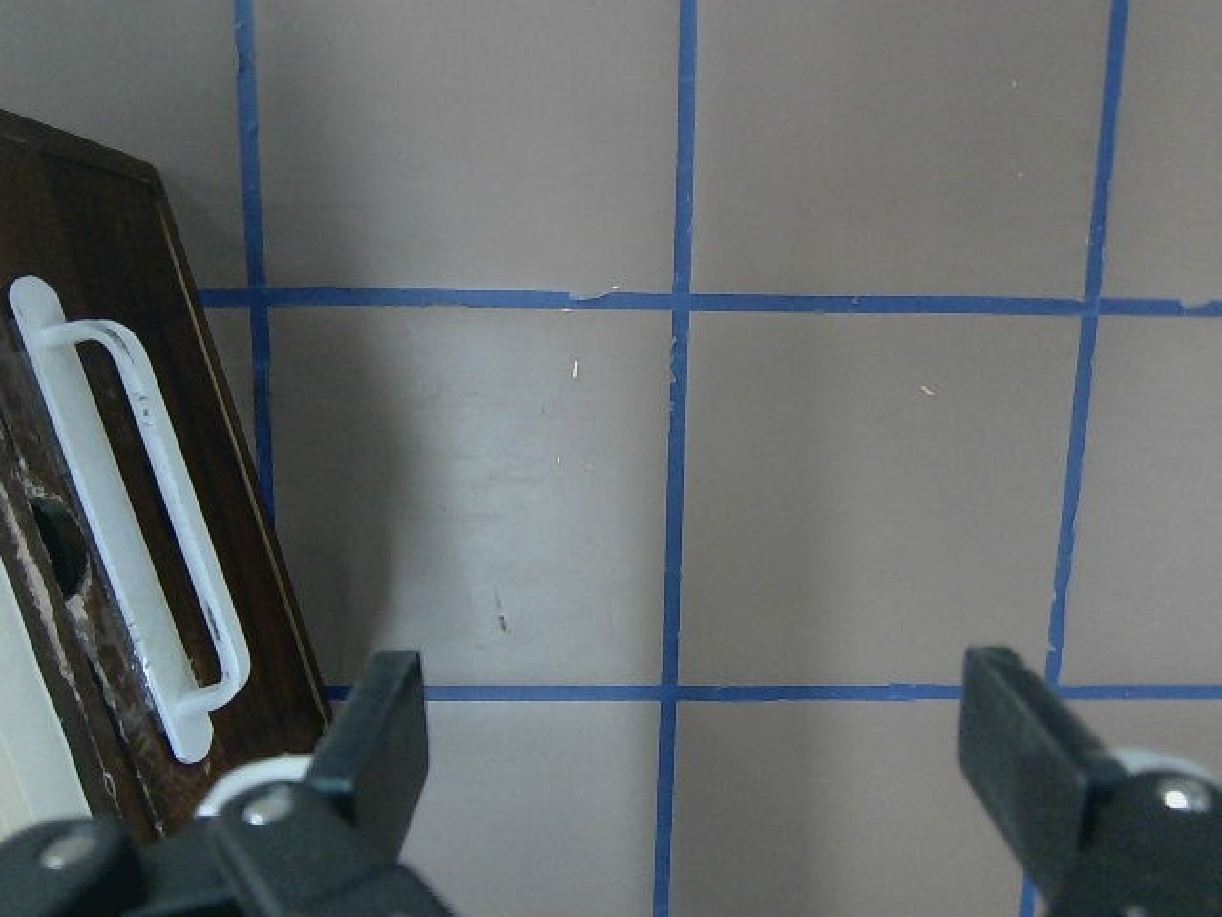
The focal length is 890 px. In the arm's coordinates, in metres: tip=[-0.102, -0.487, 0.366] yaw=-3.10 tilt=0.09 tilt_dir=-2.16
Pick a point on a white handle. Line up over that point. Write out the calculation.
White handle: pixel (52, 339)
Spot straight below the gripper: (629, 438)
Error right in the image ≈ -0.221 m
Error up in the image ≈ 0.061 m
Image right, in the arm's axes = (cos(yaw), sin(yaw)) = (cos(-3.10), sin(-3.10)) = (-0.999, -0.042)
Image up, in the arm's axes = (-sin(yaw), cos(yaw)) = (0.042, -0.999)
Move = error right × image right + error up × image up = -0.221 × (-0.999, -0.042) + 0.061 × (0.042, -0.999) = (0.223, -0.052) m
New position = tip + move = (-0.102, -0.487) + (0.223, -0.052) = (0.121, -0.539) m
Distance to move = √(0.223² + (-0.052)²) = 0.229 m
Already lined up (within 0.02 m)? 0.229 ≥ 0.02, so no
